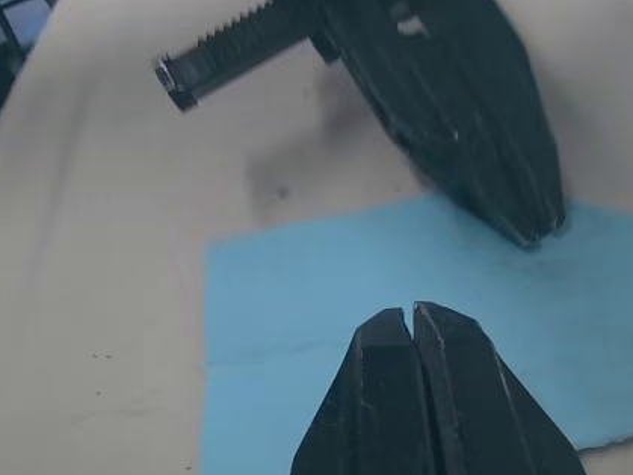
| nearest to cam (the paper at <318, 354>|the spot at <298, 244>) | paper at <318, 354> |
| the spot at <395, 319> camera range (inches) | 3.4 |
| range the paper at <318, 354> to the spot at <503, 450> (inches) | 2.7 |
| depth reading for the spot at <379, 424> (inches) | 2.5 |
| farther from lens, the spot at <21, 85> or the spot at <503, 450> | spot at <21, 85> |
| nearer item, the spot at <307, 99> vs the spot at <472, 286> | spot at <472, 286> |
